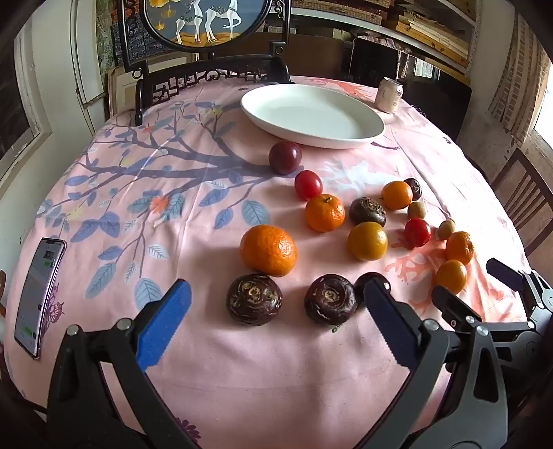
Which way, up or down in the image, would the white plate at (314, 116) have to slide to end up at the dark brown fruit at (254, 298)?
Down.
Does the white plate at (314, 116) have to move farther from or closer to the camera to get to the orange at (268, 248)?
Closer.
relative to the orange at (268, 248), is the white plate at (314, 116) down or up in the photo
Up.
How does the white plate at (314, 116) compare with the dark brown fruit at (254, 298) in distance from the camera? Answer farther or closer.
Farther.
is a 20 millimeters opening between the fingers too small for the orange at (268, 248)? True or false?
True.
